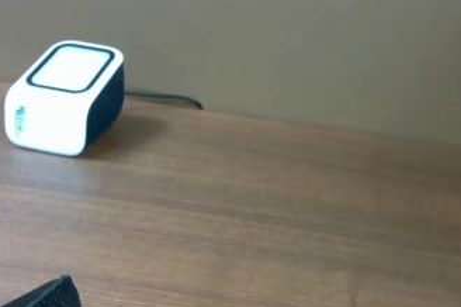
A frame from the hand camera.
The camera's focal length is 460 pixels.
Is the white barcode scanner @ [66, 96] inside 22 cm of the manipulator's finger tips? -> No.
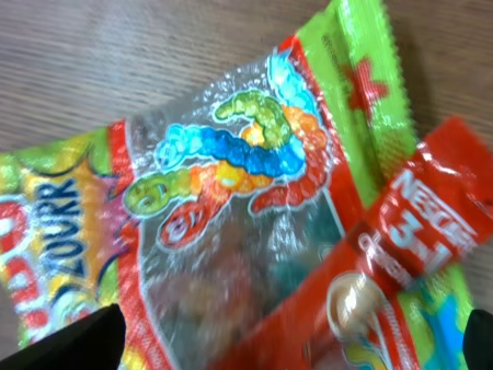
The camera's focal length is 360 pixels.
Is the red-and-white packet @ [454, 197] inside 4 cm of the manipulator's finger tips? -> No.
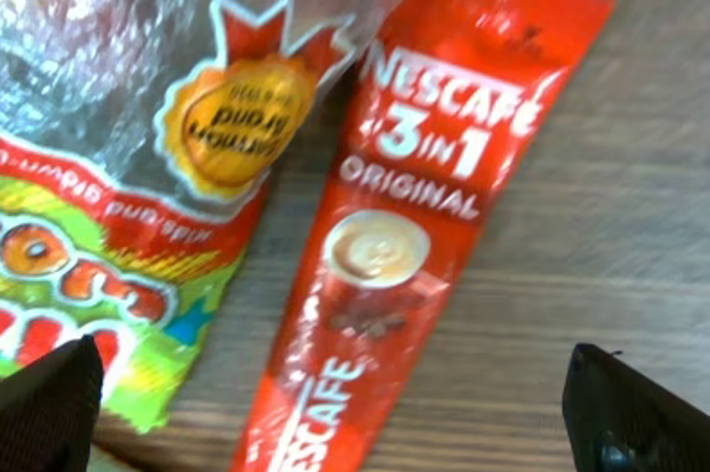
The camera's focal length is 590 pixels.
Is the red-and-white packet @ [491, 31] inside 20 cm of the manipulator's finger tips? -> Yes.
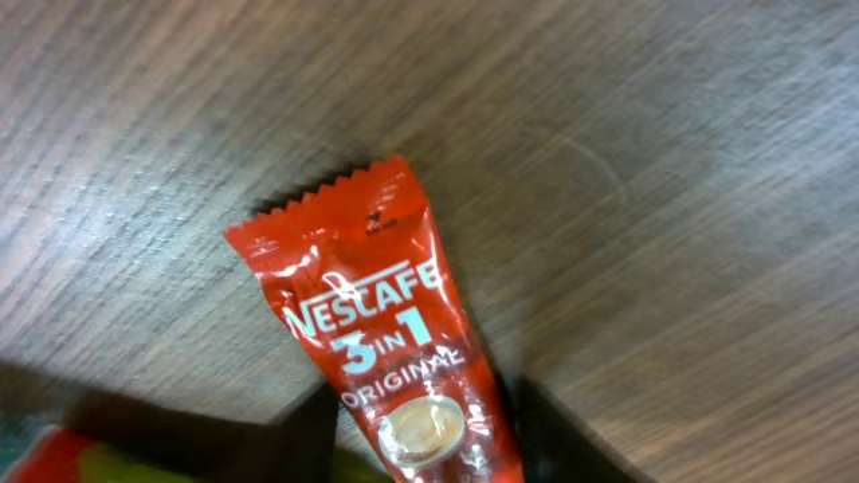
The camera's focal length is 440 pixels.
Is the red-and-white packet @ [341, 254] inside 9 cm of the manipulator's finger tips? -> Yes.
